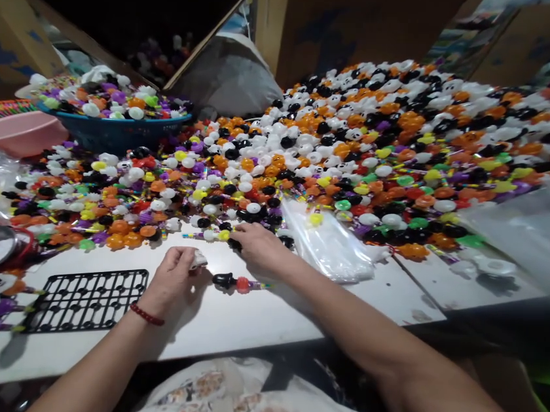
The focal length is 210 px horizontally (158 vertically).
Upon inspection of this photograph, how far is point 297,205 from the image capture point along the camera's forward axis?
0.550 meters

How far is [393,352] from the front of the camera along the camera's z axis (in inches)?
9.92

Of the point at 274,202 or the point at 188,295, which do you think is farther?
the point at 274,202

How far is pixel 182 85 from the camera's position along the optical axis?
0.678 metres

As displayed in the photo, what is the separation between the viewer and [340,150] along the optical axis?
24.26 inches

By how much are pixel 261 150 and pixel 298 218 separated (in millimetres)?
261

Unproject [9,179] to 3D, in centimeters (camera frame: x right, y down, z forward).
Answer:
(-75.7, -10.8, 44.1)

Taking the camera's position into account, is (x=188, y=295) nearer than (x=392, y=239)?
Yes

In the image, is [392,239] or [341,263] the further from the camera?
[392,239]

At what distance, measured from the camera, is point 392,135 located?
0.637 m

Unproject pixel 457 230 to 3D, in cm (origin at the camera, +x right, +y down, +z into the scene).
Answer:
(33.8, 6.6, 49.4)

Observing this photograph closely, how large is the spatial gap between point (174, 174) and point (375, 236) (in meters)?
0.476

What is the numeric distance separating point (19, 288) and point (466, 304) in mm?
772

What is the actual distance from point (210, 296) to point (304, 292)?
171mm

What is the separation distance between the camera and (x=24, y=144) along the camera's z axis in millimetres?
556

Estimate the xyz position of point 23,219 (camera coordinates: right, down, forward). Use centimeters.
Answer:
(-58.9, 3.8, 36.4)

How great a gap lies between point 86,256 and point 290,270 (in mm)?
443

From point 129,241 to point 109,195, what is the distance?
0.477 feet

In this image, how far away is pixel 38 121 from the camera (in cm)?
57.0

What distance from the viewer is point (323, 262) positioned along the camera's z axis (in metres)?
0.422

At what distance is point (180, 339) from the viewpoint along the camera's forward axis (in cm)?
29.0
